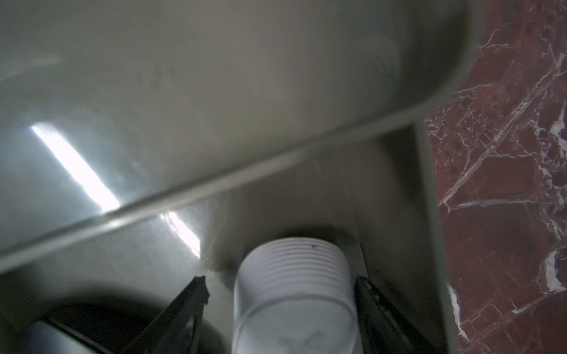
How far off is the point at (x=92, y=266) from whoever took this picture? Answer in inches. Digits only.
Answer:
3.9
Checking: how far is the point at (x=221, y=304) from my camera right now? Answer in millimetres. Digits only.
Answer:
115
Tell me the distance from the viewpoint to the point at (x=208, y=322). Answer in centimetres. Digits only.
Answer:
11.7
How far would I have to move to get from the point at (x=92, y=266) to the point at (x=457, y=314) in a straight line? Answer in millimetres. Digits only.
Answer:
432
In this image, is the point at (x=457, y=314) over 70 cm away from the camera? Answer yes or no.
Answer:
No.
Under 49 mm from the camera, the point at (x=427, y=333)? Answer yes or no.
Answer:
No.
